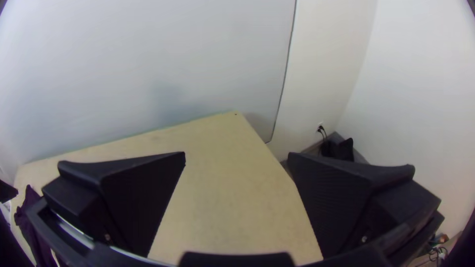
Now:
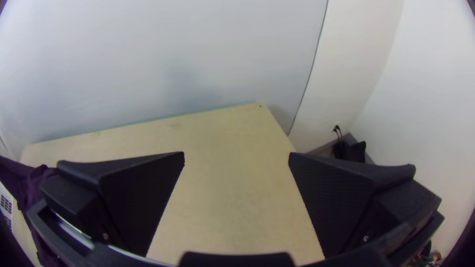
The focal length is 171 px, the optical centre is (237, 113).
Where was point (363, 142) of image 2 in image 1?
[350, 139]
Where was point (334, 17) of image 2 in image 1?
[304, 20]
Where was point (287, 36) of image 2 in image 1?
[257, 44]
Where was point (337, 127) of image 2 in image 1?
[321, 127]
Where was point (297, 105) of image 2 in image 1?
[275, 109]
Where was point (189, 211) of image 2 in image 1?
[172, 217]
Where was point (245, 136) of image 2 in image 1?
[221, 144]
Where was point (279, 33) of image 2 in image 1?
[248, 42]
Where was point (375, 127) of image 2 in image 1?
[360, 123]
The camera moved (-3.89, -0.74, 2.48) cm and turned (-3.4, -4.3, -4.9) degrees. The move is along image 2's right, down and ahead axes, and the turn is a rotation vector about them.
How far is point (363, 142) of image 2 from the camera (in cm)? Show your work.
Match in image 1: (350, 139)
Lens distortion: too large to triangulate
Estimated depth ≈ 129.5 cm
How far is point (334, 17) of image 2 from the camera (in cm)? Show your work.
Match in image 1: (304, 20)
Lens distortion: too large to triangulate
Estimated depth ≈ 55.0 cm
